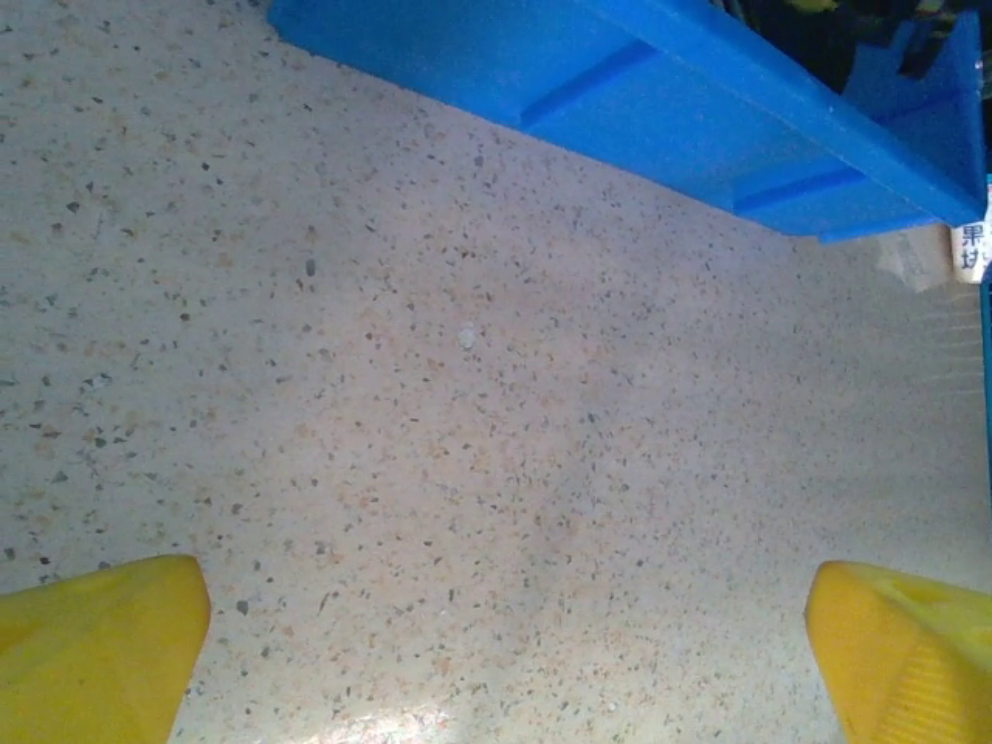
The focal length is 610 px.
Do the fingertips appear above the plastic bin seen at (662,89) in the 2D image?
no
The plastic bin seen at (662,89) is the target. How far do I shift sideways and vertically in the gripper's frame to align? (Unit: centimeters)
5.2 centimeters right, then 6.6 centimeters up
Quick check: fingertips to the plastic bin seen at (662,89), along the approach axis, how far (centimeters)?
15.7 centimeters
